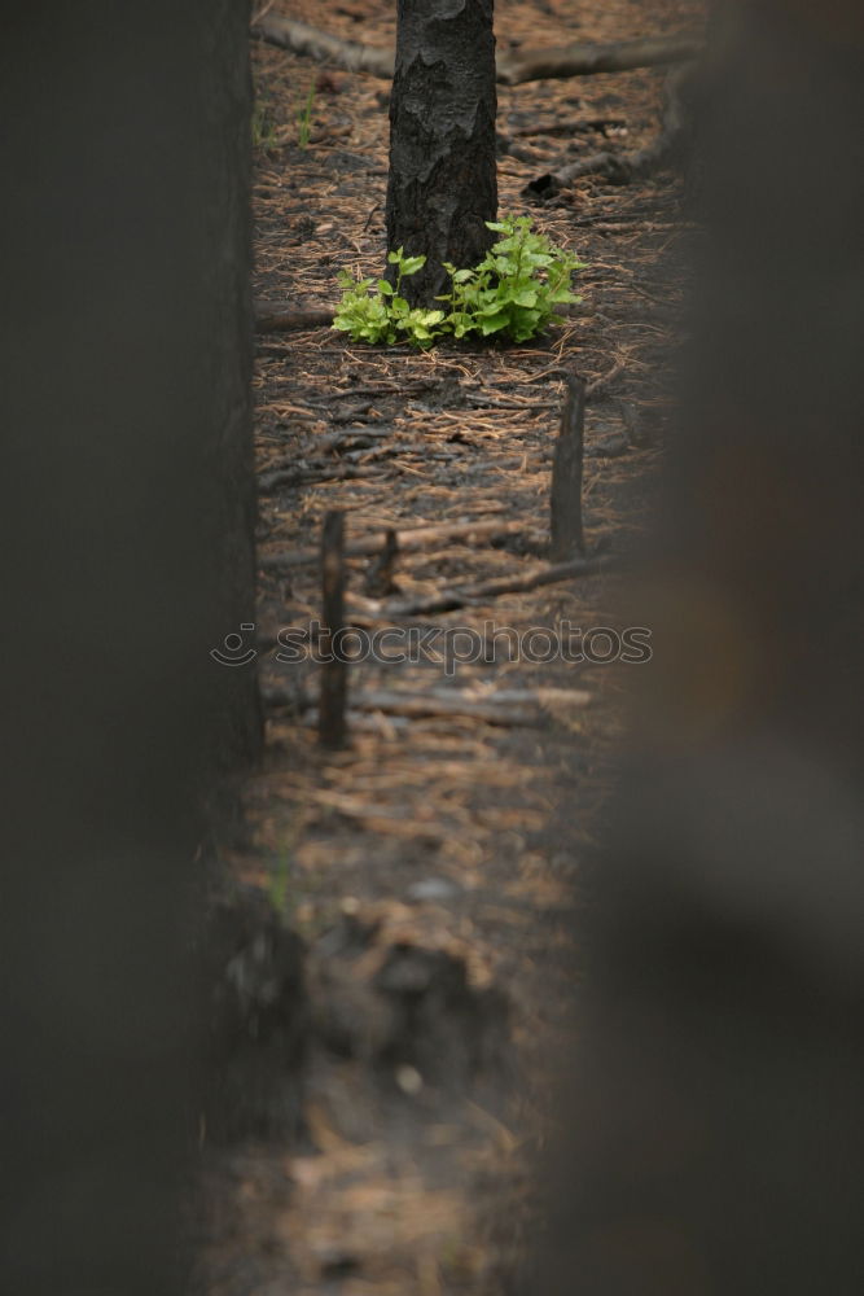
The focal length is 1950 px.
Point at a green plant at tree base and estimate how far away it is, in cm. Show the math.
Position in the image: (470, 297)
Edge pixels: (333, 323), (582, 268)
Span in pixels = sqrt((582 - 333)^2 + (323 - 268)^2) = 255 px
Physical span ≈ 47.8 cm
Distance from the camera = focal length * physical span / span in pixels = 1950 * 47.8 / 255 = 365.5 cm
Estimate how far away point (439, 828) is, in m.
2.115
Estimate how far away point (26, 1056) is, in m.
1.554
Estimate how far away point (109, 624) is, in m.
1.467
